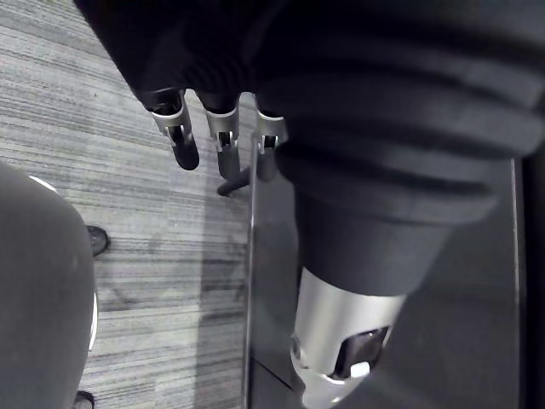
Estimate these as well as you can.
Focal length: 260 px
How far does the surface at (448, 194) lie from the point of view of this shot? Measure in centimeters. 5.4
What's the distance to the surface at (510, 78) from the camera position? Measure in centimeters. 4.1
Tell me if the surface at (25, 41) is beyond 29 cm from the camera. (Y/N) Y
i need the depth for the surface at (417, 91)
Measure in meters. 0.044
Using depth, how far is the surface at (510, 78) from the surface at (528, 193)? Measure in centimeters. 16.2
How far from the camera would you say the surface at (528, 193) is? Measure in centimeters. 15.5
